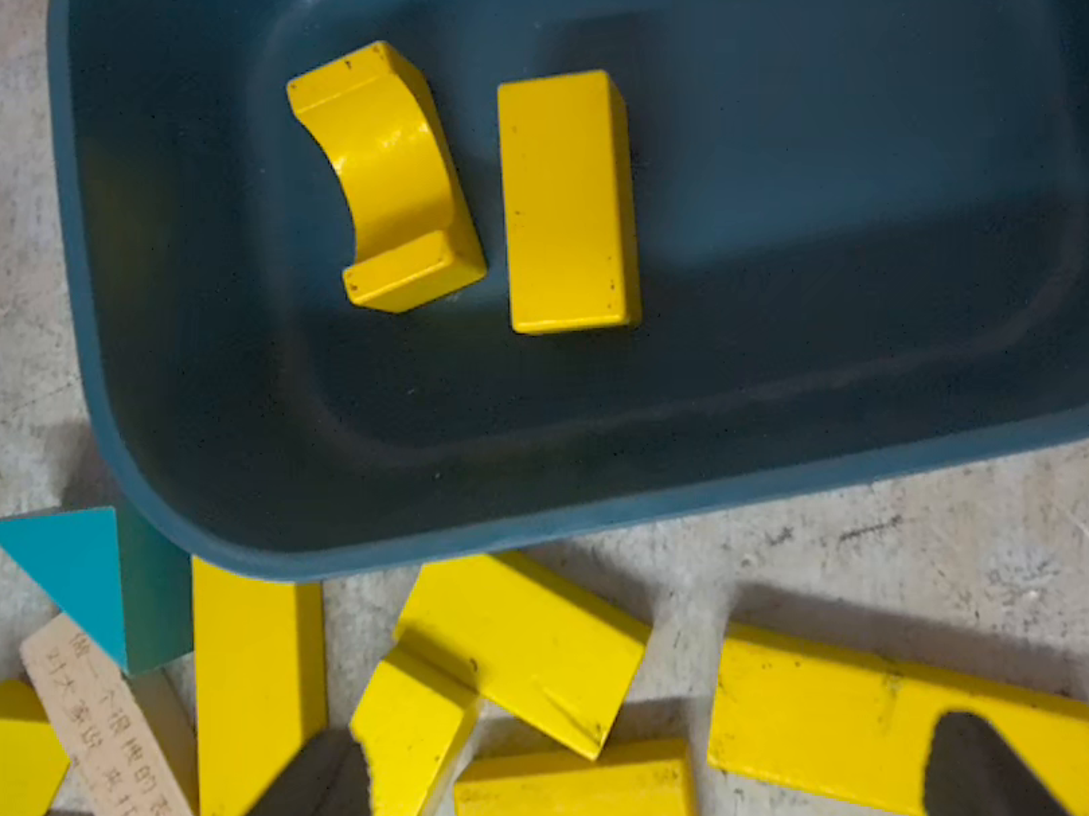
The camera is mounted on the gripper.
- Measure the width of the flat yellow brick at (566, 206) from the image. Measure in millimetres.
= 31
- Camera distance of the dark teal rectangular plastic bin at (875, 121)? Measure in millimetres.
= 238
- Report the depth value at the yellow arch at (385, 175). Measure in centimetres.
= 23.6
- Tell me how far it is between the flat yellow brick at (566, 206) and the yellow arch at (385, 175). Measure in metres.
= 0.053
